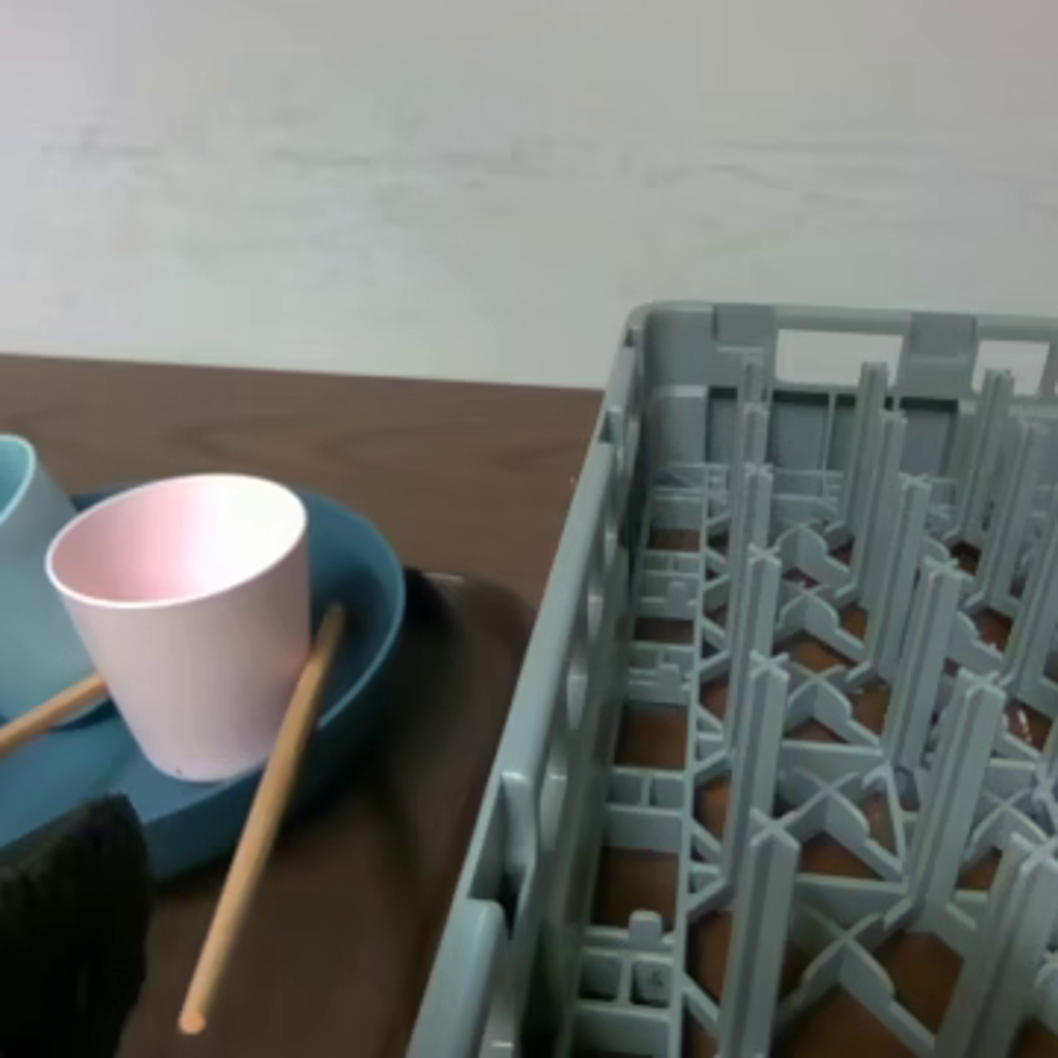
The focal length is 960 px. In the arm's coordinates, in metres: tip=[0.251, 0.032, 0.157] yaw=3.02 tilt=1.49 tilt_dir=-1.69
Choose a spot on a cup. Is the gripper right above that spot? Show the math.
Cup: at (177, 568)
Going straight down, the gripper lands: below the image
Gap right in the image ≈ -0.147 m
Gap up in the image ≈ 0.212 m
Image right, in the arm's axes = (cos(yaw), sin(yaw)) = (cos(3.02), sin(3.02)) = (-0.993, 0.121)
Image up, in the arm's axes = (-sin(yaw), cos(yaw)) = (-0.121, -0.993)
Move = gap right × image right + gap up × image up = -0.147 × (-0.993, 0.121) + 0.212 × (-0.121, -0.993) = (0.120, -0.228) m
Target = tip + move = (0.251, 0.032) + (0.120, -0.228) = (0.371, -0.196) m
Distance to move = √(0.120² + (-0.228)²) = 0.258 m
Lined up (within 0.02 m)? 0.258 ≥ 0.02, so no
